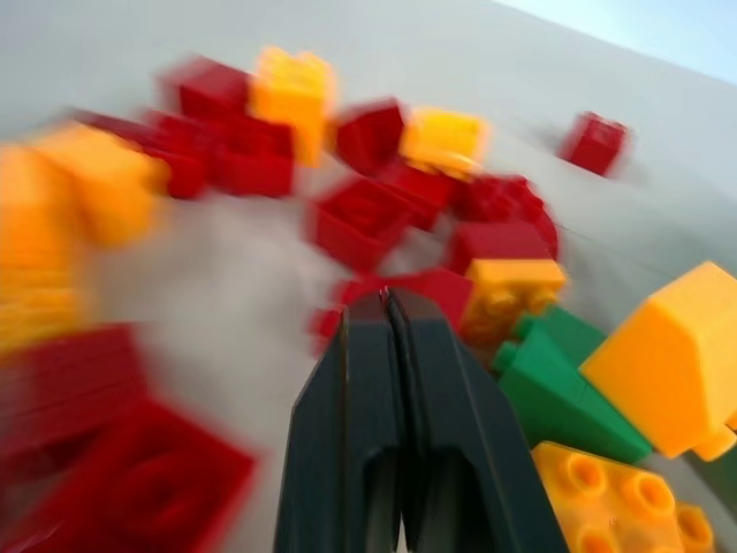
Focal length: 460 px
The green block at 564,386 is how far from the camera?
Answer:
It's roughly 4.9in from the lens.
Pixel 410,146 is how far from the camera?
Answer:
It's roughly 8.1in from the lens.
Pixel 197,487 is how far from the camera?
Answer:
It's roughly 3.9in from the lens.
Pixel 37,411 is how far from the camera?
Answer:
It's roughly 4.1in from the lens.
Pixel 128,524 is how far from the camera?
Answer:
It's roughly 3.6in from the lens.
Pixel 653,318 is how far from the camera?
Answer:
It's roughly 4.4in from the lens.
